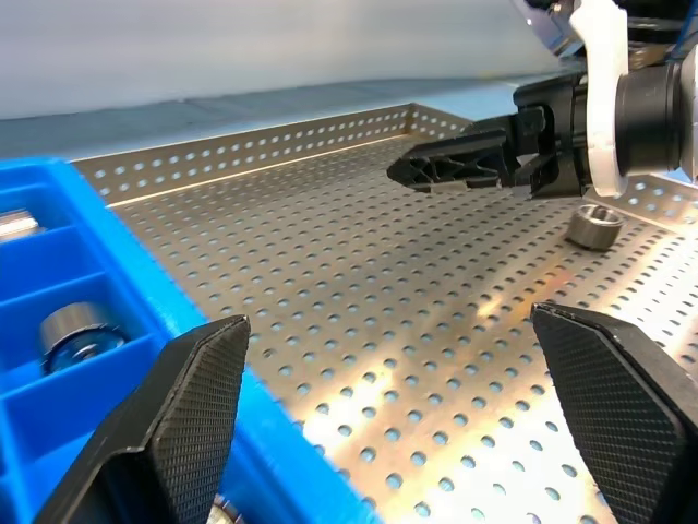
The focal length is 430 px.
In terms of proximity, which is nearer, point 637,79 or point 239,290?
point 637,79

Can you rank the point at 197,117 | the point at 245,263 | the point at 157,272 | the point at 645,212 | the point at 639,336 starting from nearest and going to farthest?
the point at 639,336, the point at 157,272, the point at 245,263, the point at 645,212, the point at 197,117

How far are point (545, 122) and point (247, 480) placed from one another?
202 mm

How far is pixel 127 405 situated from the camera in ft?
0.22

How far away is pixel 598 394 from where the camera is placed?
3.07 inches

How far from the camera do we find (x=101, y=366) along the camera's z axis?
15.9 cm

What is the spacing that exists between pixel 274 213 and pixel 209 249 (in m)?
0.07

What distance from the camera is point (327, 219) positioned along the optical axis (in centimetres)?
35.7

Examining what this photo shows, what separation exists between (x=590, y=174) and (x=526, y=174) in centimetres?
2.9

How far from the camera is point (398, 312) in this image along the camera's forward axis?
269 mm

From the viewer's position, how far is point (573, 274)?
0.32 metres

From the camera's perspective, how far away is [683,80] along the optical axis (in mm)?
177

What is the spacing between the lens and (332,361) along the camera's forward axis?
0.766ft

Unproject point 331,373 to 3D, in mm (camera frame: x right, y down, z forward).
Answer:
(-8, 56, 228)

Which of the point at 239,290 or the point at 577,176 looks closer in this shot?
the point at 577,176

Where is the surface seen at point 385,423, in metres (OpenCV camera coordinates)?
(0.019, 0.074, 0.205)

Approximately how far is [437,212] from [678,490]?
1.093ft

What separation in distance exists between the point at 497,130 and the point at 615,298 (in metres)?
0.16

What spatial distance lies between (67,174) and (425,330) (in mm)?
234

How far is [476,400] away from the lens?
22.2 centimetres

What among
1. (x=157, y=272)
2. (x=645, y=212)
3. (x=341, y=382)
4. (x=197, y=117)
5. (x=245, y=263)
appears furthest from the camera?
(x=197, y=117)

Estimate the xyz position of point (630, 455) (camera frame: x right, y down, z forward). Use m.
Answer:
(0.047, 0.031, 0.069)
